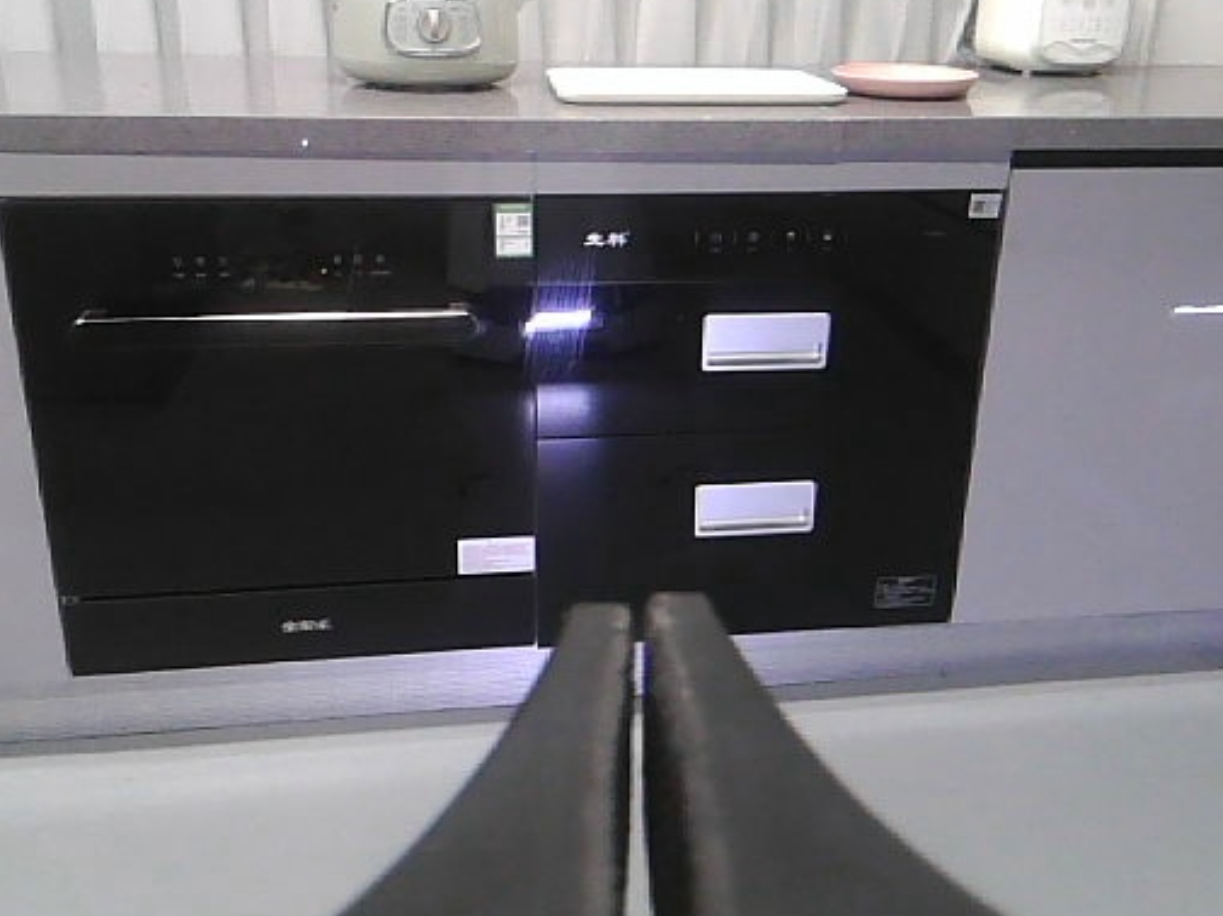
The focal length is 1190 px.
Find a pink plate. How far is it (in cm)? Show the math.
Pixel: (885, 78)
Edges: (839, 81), (974, 81)
Size in the image = 974 - 839 = 135 px
Actual size ≈ 17.7 cm
Distance = focal length × actual size / size in the image = 1190 × 17.7 / 135 = 156.0 cm
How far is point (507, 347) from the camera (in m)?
1.464
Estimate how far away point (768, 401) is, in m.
1.554
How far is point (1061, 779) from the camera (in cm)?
156.3
